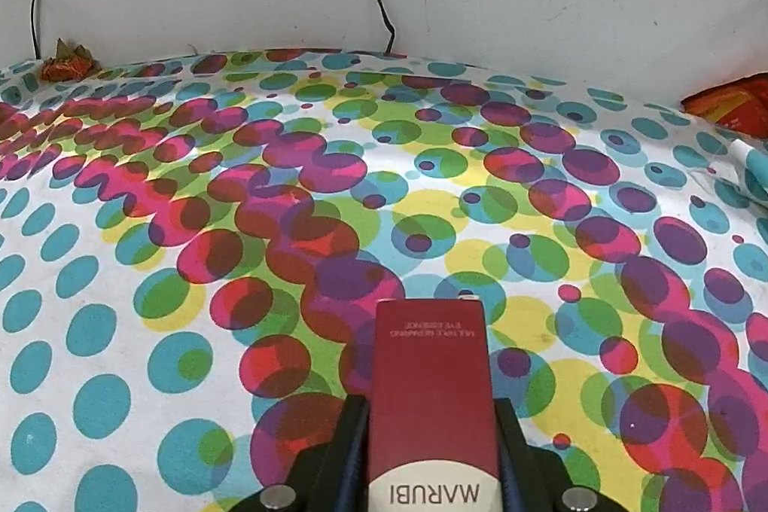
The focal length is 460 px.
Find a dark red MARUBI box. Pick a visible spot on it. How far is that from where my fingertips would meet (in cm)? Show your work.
Where the fingertips would meet: pixel (427, 413), depth ≈ 12.9 cm
Dark red MARUBI box: pixel (434, 451), depth ≈ 9.5 cm
Forward = object depth - fingertip depth = 9.5 - 12.9 = -3.4 cm
Right of the fingertips ≈ 0.1 cm
Down from the fingertips ≈ -0.1 cm
Total distance = sqrt(forward^2 + right^2 + down^2) = sqrt((-3.4)^2 + 0.1^2 + (-0.1)^2) = 3.4 cm
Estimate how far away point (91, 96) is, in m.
0.271
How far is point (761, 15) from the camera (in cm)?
19.9
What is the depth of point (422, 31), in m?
0.273
